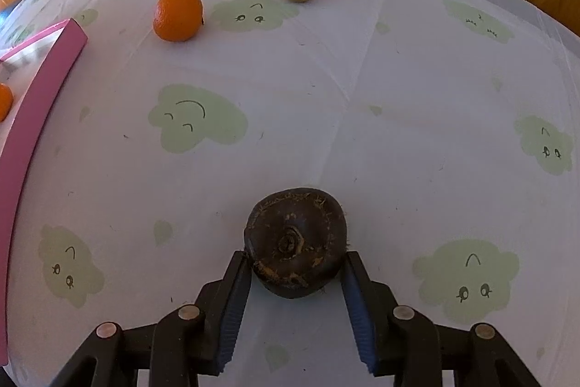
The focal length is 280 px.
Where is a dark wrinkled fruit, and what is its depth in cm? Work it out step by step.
Location: (297, 228)
Endpoints: (281, 191), (314, 291)
Size in the image = √((314 - 281)² + (291 - 191)²) = 105 px
True size ≈ 4.2 cm
Distance = focal length · true size / size in the image = 280 · 4.2 / 105 = 11.2 cm
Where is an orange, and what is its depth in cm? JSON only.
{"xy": [177, 19], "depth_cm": 15.2}
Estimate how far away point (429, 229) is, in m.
0.126
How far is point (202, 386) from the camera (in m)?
0.104
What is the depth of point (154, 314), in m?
0.117
